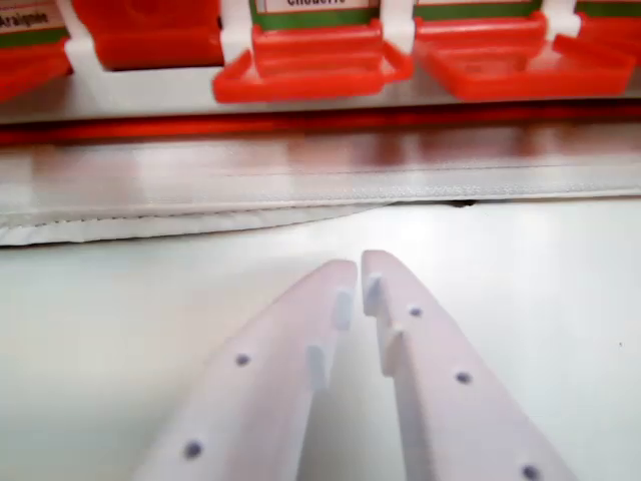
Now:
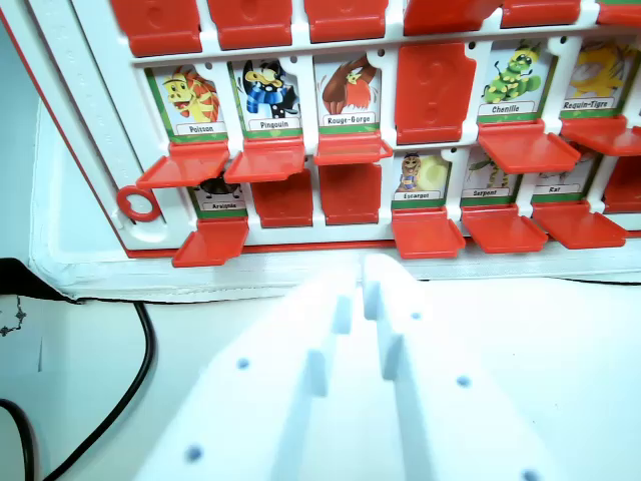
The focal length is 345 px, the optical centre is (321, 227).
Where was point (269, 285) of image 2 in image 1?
[153, 210]
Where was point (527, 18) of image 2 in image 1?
out of view
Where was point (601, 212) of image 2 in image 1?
out of view
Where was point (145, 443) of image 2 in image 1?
out of view
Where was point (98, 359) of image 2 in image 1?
out of view
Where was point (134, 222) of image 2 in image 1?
out of view
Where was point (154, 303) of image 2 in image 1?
out of view
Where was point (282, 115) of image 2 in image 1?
out of view
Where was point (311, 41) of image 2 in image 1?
out of view
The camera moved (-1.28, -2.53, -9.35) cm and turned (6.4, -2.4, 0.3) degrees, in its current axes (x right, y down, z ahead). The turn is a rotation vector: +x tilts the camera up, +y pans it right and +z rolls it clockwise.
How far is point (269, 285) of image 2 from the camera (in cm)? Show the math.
Match in image 1: (153, 210)
Lens distortion: small
Corrected for the turn = (153, 210) rotated by (-6.4, 2.4, -0.3) degrees = (170, 249)
Disparity in x = 170 - 269 = -99 px
Pixels from centre = 170 - 321 = -151 px
Depth = (focal length · move right - pixels from centre · move ahead) / disparity = (345 · (-1.28) - (-151) · (-9.35)) / (-99) = (-441.6 - 1411.85) / (-99) = -1853.45 / (-99) = 18.7 cm
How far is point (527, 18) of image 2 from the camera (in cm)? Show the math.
Match in image 1: out of view, so can't triangulate
Estimated depth ≈ 11.7 cm
